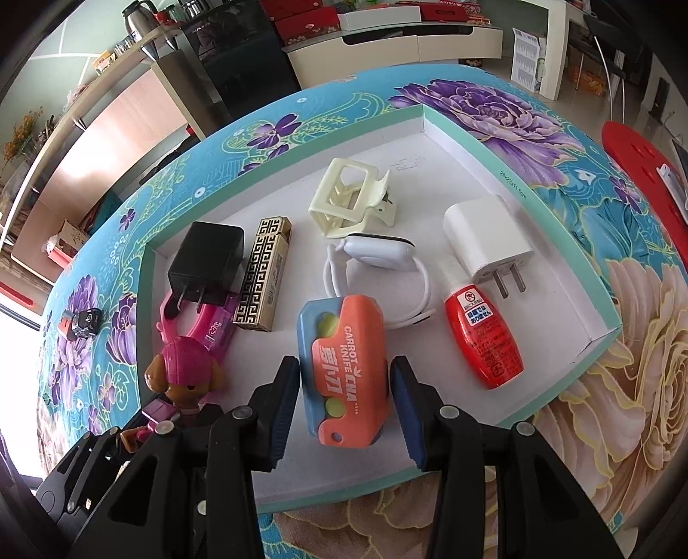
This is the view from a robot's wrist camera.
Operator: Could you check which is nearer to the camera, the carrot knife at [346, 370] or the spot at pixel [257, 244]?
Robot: the carrot knife at [346, 370]
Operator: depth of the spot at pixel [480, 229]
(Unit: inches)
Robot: Roughly 4.9 inches.
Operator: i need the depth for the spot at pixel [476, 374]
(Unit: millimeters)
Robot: It's about 115 millimeters away.
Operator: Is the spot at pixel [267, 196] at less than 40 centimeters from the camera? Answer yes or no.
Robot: Yes.
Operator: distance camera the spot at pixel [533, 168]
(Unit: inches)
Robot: That's 6.3 inches.
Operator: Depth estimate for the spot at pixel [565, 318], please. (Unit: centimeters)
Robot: I'd estimate 11.7 centimeters.
